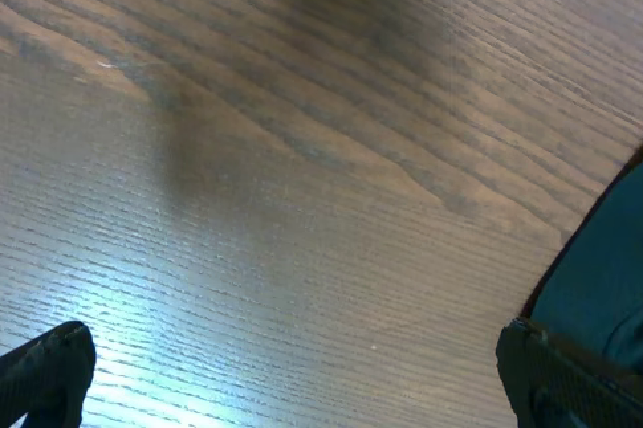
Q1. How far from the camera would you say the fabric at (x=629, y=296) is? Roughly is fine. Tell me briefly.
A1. About 26 cm from the camera.

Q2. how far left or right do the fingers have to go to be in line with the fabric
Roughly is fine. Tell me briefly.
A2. Should be 20 cm right.

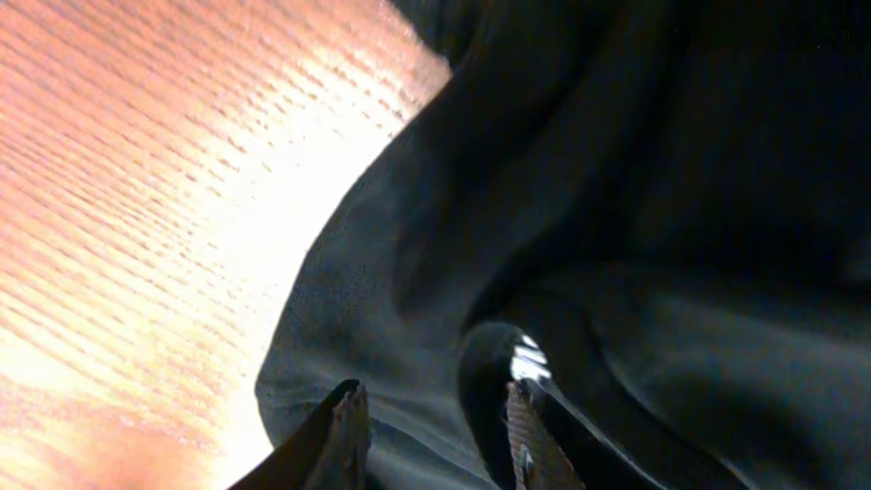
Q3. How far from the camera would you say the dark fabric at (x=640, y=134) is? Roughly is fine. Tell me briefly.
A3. About 9 cm from the camera.

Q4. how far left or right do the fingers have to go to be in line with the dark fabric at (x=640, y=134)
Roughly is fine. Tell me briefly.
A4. Should be 4 cm right.

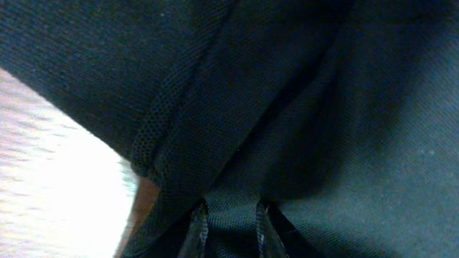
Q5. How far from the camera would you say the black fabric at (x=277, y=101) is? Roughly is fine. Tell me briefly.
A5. About 8 cm from the camera.

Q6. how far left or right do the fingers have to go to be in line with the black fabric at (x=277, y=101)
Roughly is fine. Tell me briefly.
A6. Should be 2 cm right.

